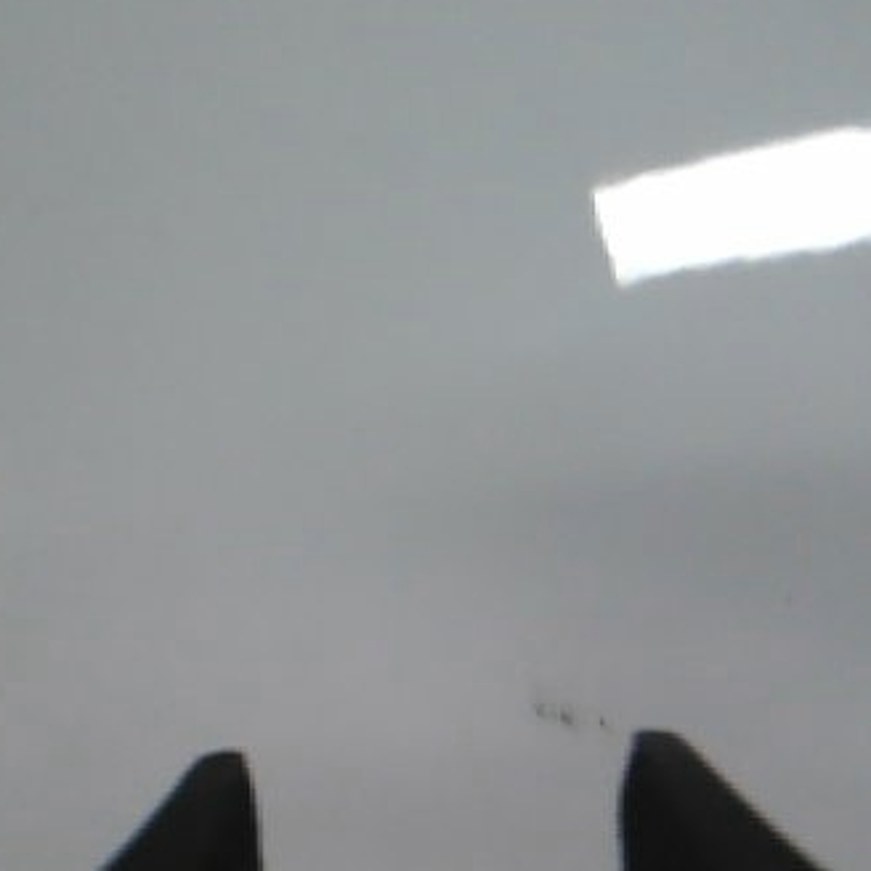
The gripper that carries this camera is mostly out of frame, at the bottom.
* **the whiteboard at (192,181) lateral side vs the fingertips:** left
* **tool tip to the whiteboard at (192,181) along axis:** 27.6cm
